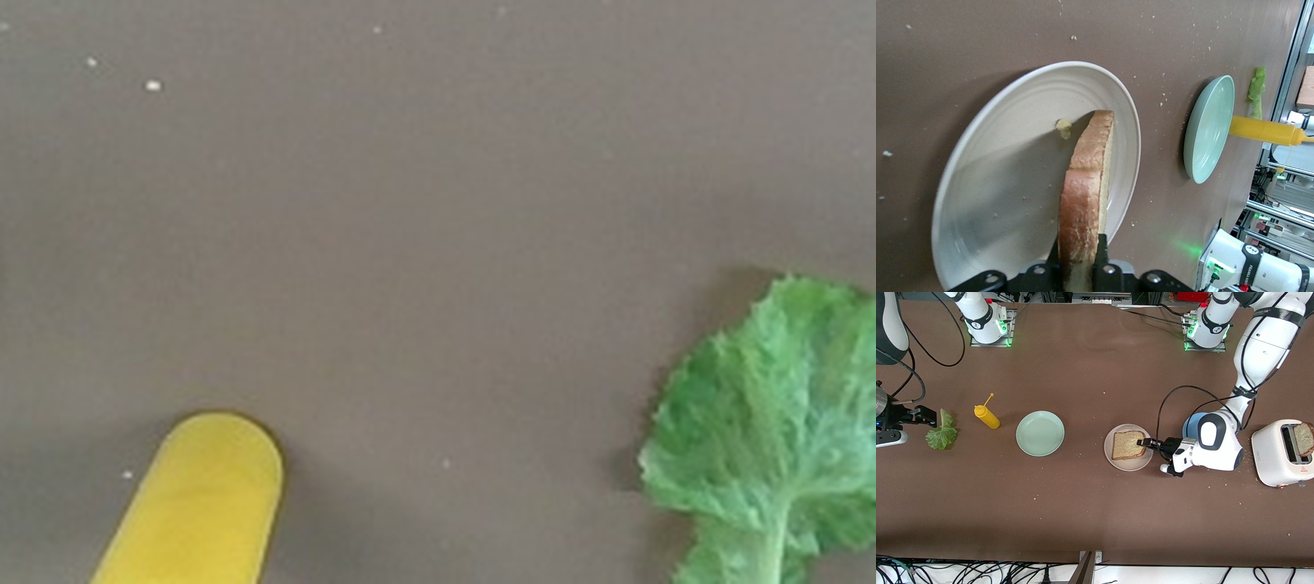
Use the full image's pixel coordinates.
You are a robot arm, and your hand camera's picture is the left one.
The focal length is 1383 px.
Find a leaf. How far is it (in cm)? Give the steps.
Position in the image: (809, 438)
Edges: (656, 398), (863, 548)
Apparent size = √((863 - 656)² + (548 - 398)²) = 256 px
Physical size ≈ 9.8 cm
Distance = focal length · physical size / apparent size = 1383 · 9.8 / 256 = 52.9 cm
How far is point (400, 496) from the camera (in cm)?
52.3
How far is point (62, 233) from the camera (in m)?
0.50
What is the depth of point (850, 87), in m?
0.50
